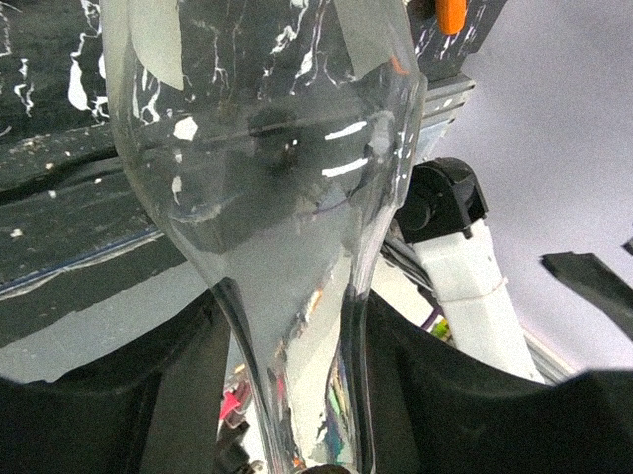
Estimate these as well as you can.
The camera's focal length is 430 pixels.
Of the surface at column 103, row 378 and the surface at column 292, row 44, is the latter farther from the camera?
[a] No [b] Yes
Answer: [b] Yes
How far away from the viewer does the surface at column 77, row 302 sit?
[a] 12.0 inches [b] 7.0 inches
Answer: [a] 12.0 inches
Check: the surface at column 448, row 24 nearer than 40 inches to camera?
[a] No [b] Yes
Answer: [b] Yes
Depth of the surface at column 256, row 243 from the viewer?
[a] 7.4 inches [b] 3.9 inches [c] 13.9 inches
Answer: [b] 3.9 inches
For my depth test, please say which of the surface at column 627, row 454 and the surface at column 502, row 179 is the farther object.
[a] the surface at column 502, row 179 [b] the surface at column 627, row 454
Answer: [a] the surface at column 502, row 179
